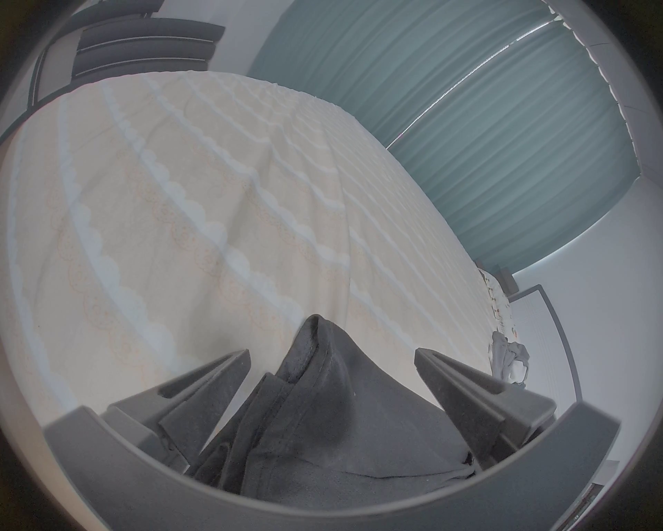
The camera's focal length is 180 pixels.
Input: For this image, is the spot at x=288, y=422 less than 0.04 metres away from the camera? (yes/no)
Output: No
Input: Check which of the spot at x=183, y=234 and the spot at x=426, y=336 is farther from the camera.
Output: The spot at x=426, y=336
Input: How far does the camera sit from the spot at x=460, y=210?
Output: Approximately 1.244 metres
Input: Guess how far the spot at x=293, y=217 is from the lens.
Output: Approximately 0.187 metres
